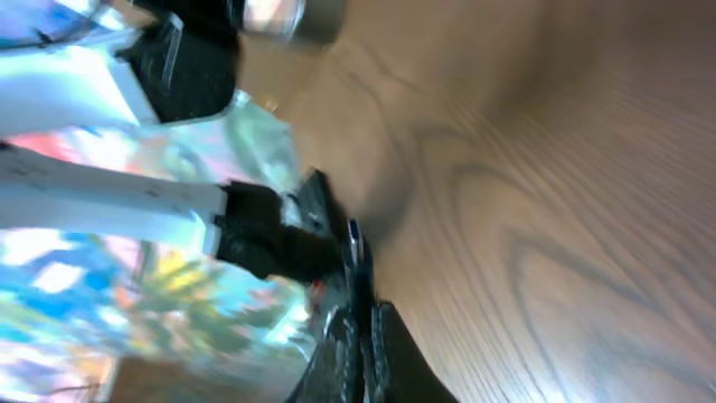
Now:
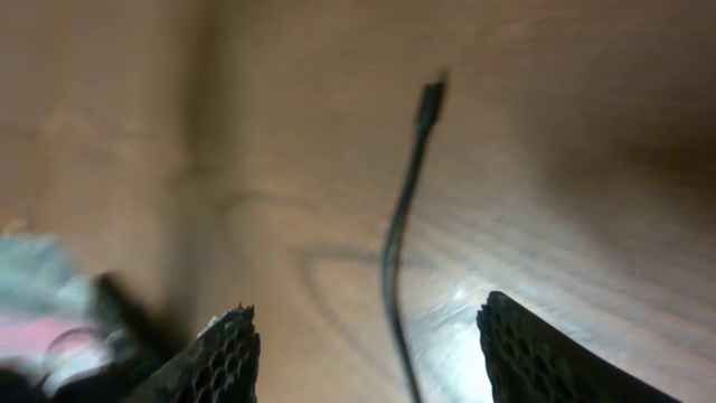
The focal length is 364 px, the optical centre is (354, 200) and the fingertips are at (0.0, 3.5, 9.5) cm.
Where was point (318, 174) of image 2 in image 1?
[573, 183]
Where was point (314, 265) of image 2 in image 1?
[526, 252]
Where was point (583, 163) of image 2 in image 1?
out of view
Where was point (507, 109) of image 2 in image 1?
out of view
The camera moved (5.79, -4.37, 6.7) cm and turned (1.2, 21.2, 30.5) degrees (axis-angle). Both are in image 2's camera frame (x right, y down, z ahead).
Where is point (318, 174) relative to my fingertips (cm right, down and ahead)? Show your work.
In image 1: (573, 183)
Lens distortion: small
With the camera's turn undone = (573, 183) rotated by (-1.2, -21.2, -30.5) degrees = (391, 129)
Shift in x = 391 - 318 = 73 px
Pixels from centre = 391 - 354 = 37 px
Depth = (focal length * move right - pixels from centre * move ahead) / shift = (364 * 5.79 - 37 * 6.7) / 73 = (2107.56 - 247.9) / 73 = 1859.66 / 73 = 25.5 cm
Right of the camera = (x - centre x) * depth / focal length = (318 - 354) * 25.5 / 364 = -2.5 cm
Down from the camera = (y - centre y) * depth / focal length = (174 - 200) * 25.5 / 364 = -1.8 cm
From the fingertips = (right, down, depth) - fingertips = (-2.5, -1.8, 25.5) - (0.0, 3.5, 9.5) = (-2.5, -5.3, 16.0) cm
Between the fingers? no
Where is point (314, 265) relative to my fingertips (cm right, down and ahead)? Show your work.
In image 1: (526, 252)
Lens distortion: small
With the camera's turn undone = (526, 252) rotated by (-1.2, -21.2, -30.5) degrees = (390, 202)
Shift in x = 390 - 314 = 76 px
Pixels from centre = 390 - 354 = 36 px
Depth = (focal length * move right - pixels from centre * move ahead) / shift = (364 * 5.79 - 36 * 6.7) / 76 = (2107.56 - 241.2) / 76 = 1866.36 / 76 = 24.6 cm
Right of the camera = (x - centre x) * depth / focal length = (314 - 354) * 24.6 / 364 = -2.7 cm
Down from the camera = (y - centre y) * depth / focal length = (265 - 200) * 24.6 / 364 = 4.4 cm
From the fingertips = (right, down, depth) - fingertips = (-2.7, 4.4, 24.6) - (0.0, 3.5, 9.5) = (-2.7, 0.9, 15.1) cm
Between the fingers? no
